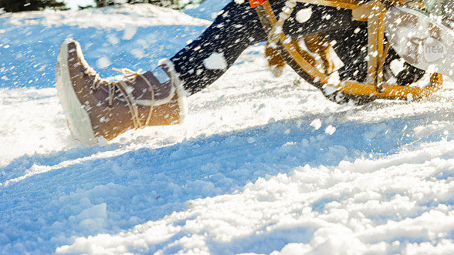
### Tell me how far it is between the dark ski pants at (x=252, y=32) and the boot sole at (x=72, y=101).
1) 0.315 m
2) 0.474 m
2

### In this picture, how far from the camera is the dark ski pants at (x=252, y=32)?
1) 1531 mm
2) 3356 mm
1

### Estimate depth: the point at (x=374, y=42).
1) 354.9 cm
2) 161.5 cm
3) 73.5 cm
2

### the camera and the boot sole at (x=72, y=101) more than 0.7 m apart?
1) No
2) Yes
2

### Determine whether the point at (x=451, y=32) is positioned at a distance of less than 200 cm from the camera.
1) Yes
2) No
1

